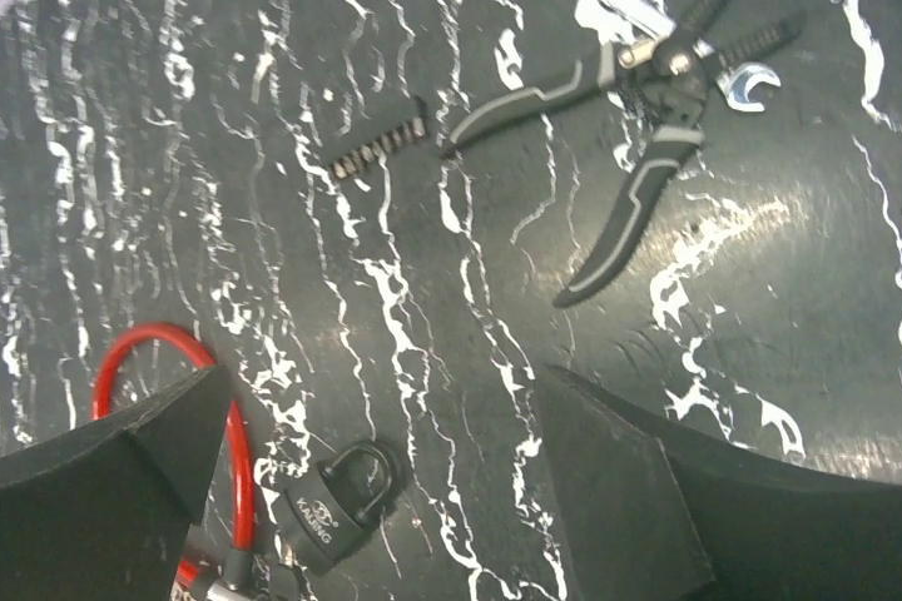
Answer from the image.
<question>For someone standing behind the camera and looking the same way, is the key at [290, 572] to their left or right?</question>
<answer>left</answer>
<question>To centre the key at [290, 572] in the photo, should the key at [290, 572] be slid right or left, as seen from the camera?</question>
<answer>right</answer>
